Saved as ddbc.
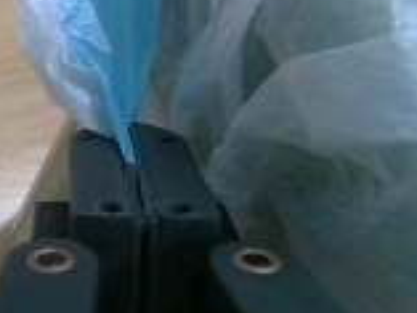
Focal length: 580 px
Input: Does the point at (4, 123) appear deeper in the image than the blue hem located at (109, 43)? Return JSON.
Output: {"answer": true}
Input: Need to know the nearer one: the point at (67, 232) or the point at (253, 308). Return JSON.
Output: {"answer": "point at (253, 308)"}
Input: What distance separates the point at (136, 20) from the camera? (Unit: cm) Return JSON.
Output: {"answer_cm": 12}
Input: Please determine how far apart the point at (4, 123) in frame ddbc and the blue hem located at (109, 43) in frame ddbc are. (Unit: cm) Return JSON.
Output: {"answer_cm": 19}
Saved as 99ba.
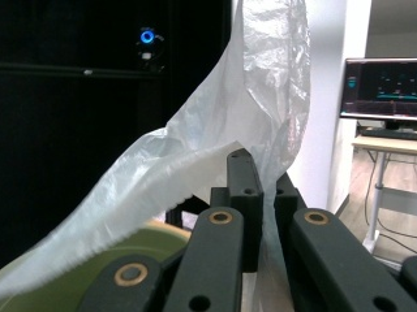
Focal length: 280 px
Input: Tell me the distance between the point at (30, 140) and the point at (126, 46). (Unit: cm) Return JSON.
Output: {"answer_cm": 65}
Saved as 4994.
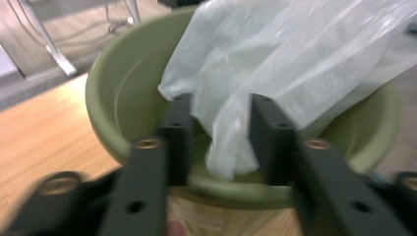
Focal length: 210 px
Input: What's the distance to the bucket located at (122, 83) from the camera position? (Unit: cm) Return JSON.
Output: {"answer_cm": 18}
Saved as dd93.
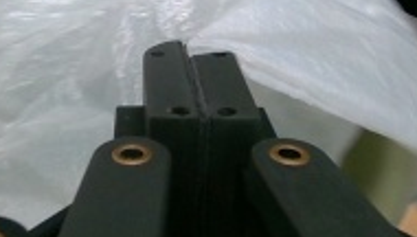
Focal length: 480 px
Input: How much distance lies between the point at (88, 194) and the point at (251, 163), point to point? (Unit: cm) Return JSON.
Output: {"answer_cm": 3}
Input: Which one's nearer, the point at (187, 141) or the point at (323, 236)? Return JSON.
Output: {"answer": "point at (323, 236)"}
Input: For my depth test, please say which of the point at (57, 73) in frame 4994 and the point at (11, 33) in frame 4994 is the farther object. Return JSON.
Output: {"answer": "point at (11, 33) in frame 4994"}
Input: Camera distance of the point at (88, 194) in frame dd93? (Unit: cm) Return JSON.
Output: {"answer_cm": 7}
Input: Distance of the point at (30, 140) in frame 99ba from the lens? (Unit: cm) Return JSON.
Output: {"answer_cm": 122}
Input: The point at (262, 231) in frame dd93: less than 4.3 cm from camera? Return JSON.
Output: {"answer": false}
